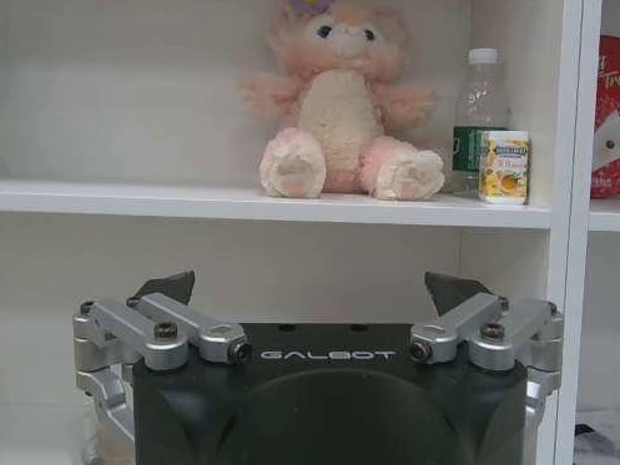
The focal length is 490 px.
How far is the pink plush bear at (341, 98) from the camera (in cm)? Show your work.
Real size ≈ 20.7 cm
Edges: (254, 111), (417, 87)
Apparent size = √((417 − 254)² + (111 − 87)²) = 165 px
Depth = focal length × real size ÷ apparent size = 490 × 20.7 ÷ 165 = 61.5 cm
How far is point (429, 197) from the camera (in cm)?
53.8
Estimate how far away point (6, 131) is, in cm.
71.2
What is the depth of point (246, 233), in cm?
72.3
